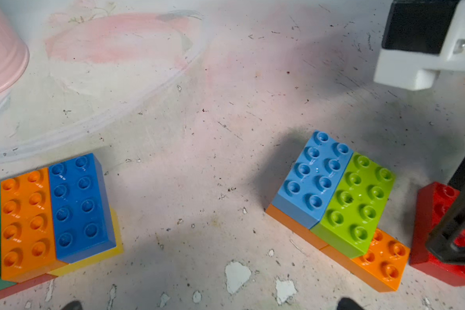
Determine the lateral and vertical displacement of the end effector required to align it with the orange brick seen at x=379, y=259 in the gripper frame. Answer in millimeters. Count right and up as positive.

[+117, -55]

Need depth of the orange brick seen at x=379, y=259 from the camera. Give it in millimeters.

181

